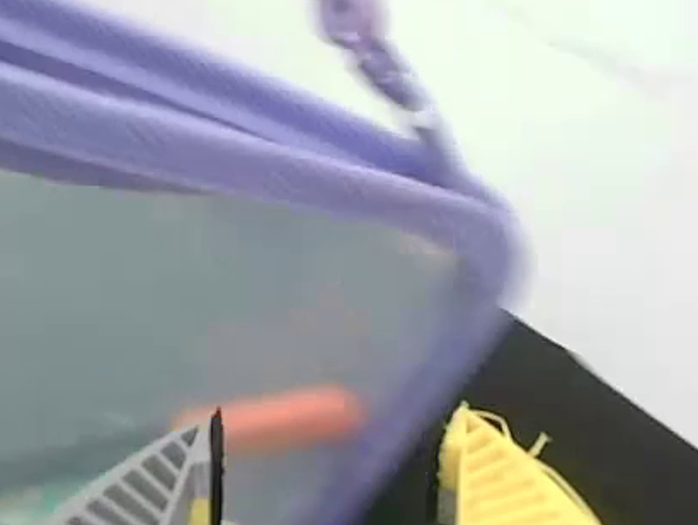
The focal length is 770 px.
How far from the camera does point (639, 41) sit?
2.175 ft

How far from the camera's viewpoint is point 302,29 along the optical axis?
0.861m

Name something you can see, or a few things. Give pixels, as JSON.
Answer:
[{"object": "pouch", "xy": [87, 307]}]

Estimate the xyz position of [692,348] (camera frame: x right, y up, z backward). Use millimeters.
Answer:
(272, -68, -653)

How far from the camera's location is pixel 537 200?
722mm

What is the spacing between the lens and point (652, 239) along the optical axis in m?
0.668

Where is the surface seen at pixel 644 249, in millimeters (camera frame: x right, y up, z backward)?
(243, 11, -672)

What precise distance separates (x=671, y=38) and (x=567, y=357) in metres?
0.277

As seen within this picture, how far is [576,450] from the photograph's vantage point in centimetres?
60.2

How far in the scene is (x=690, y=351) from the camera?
65.4cm

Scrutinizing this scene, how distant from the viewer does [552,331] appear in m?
0.721

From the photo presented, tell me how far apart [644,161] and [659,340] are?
148mm

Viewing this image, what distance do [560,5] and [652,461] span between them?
1.261 feet

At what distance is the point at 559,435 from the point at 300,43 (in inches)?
19.74

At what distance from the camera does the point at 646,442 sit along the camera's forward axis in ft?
2.067
